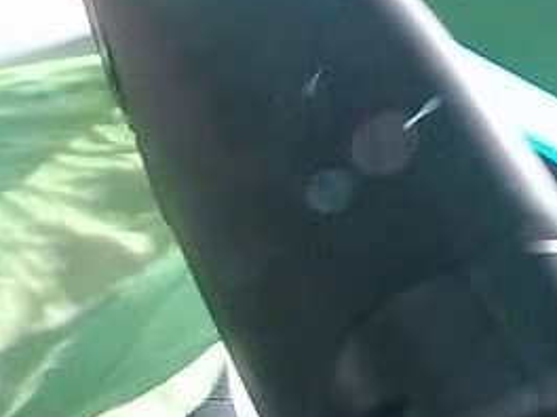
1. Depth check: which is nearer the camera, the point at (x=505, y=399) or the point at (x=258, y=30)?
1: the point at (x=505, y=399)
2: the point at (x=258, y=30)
1
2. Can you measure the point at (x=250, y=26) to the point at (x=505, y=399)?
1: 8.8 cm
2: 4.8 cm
2
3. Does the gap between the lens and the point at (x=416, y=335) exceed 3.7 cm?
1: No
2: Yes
2
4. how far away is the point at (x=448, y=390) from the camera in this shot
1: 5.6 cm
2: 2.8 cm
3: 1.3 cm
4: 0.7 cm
1
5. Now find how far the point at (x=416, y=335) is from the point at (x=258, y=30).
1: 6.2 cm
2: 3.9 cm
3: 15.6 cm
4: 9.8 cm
2
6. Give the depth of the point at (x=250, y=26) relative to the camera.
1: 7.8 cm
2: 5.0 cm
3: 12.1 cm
1
